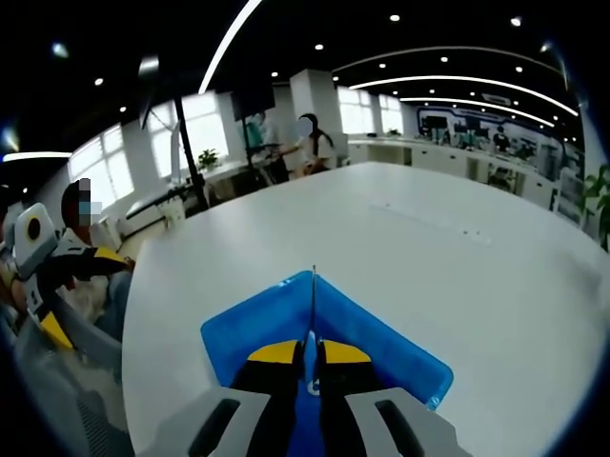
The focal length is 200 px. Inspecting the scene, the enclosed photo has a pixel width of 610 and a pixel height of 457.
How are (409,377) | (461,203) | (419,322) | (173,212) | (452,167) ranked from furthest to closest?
(452,167)
(173,212)
(461,203)
(419,322)
(409,377)

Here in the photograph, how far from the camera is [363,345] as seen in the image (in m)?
0.153

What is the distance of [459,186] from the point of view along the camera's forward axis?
566mm

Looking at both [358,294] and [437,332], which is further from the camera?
[358,294]

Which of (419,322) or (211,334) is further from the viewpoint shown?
(419,322)

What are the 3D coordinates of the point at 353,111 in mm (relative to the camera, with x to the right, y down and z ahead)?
(1265, -3658, 4562)

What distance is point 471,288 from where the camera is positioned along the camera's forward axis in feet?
0.649

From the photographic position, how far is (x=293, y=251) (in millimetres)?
339

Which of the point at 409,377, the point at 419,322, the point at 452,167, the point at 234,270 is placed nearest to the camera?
the point at 409,377

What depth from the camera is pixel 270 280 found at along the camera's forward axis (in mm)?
280

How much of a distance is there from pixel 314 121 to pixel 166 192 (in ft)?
5.776

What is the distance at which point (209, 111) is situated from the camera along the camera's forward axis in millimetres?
3128

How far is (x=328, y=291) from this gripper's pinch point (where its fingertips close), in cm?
5.7

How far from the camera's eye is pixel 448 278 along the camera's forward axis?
0.224 metres

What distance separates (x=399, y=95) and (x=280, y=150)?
5814mm

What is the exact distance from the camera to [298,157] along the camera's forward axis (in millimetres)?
3796

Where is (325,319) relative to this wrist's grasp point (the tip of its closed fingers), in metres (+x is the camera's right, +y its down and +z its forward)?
(0.015, 0.015, 0.069)

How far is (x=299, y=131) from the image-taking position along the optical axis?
1.923m

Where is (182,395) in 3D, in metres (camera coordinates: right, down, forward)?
(-0.127, 0.154, 0.130)

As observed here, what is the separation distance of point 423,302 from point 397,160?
12.009ft

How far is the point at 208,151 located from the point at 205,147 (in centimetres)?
118.1

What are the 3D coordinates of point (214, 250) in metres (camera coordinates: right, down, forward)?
(-0.188, 0.014, 0.379)

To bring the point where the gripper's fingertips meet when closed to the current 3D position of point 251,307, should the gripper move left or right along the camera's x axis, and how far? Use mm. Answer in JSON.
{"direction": "left", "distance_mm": 56}

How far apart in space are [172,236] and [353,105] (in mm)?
5772

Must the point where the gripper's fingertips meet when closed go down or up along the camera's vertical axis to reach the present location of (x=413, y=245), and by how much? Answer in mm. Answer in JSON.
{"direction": "up", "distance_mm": 60}

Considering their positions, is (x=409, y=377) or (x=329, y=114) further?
(x=329, y=114)

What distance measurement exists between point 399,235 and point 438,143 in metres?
5.683
